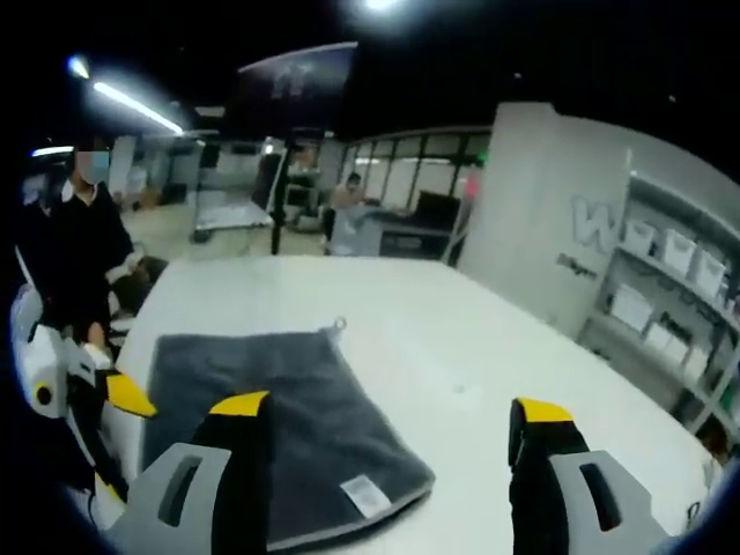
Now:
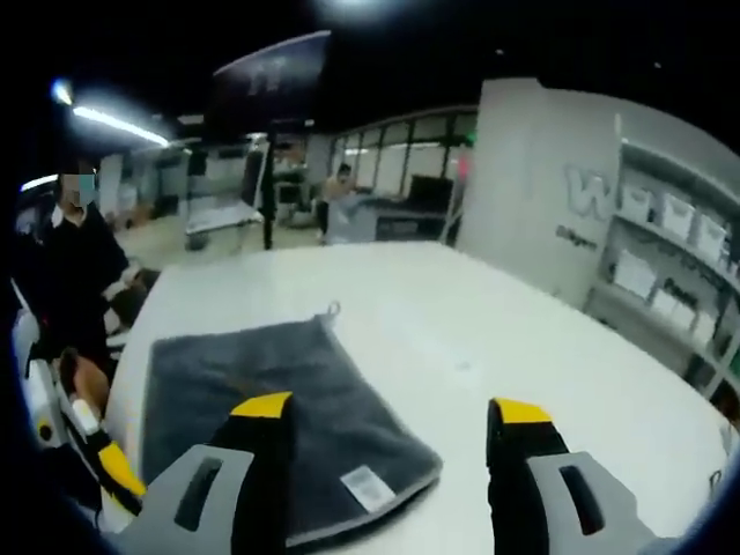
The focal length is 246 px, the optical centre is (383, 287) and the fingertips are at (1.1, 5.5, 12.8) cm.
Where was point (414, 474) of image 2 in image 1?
[409, 485]
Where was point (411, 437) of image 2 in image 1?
[407, 452]
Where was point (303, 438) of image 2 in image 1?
[302, 446]
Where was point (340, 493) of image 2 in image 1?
[340, 498]
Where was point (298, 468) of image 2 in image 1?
[290, 472]
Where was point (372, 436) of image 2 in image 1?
[372, 449]
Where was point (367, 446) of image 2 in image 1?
[366, 458]
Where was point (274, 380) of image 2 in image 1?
[281, 390]
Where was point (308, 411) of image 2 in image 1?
[312, 422]
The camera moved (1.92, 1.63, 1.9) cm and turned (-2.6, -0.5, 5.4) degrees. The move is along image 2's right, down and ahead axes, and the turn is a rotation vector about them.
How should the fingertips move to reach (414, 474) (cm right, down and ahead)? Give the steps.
Match in image 1: (409, 485)
Lens distortion: too large to triangulate
Estimated depth ≈ 19.0 cm
Right of the camera ≈ 3.1 cm
Down from the camera ≈ 18.4 cm
Offset = (right, down, depth) - fingertips = (3.1, 18.4, 19.0) - (1.1, 5.5, 12.8) = (2.0, 12.9, 6.2) cm
Is that point where the fingertips would close? no
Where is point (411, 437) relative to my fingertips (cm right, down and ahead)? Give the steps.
Match in image 1: (407, 452)
Lens distortion: too large to triangulate
Estimated depth ≈ 23.7 cm
Right of the camera ≈ 3.0 cm
Down from the camera ≈ 16.8 cm
Offset = (right, down, depth) - fingertips = (3.0, 16.8, 23.7) - (1.1, 5.5, 12.8) = (1.9, 11.3, 10.9) cm
Is that point where the fingertips would close? no
